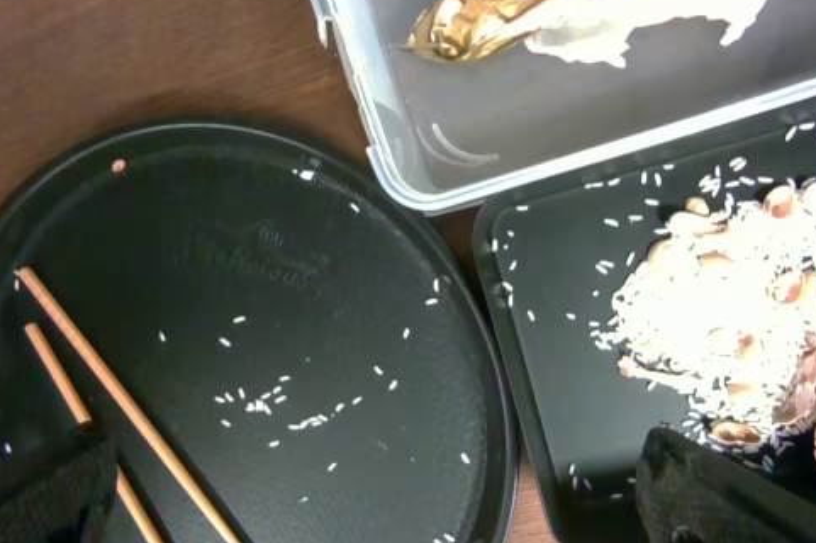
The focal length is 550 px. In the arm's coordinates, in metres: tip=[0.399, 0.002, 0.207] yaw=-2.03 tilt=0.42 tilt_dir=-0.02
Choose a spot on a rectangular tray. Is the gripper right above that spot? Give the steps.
Rectangular tray: pixel (482, 126)
Spot straight below the gripper: (447, 297)
Offset right in the image ≈ 0.017 m
Offset up in the image ≈ 0.091 m
Image right, in the arm's axes = (cos(yaw), sin(yaw)) = (cos(-2.03), sin(-2.03)) = (-0.443, -0.896)
Image up, in the arm's axes = (-sin(yaw), cos(yaw)) = (0.896, -0.443)
Move = offset right × image right + offset up × image up = 0.017 × (-0.443, -0.896) + 0.091 × (0.896, -0.443) = (0.074, -0.056) m
Target = tip + move = (0.399, 0.002) + (0.074, -0.056) = (0.473, -0.054) m
Distance to move = √(0.074² + (-0.056)²) = 0.093 m
Lined up (within 0.02 m)? 0.093 ≥ 0.02, so no
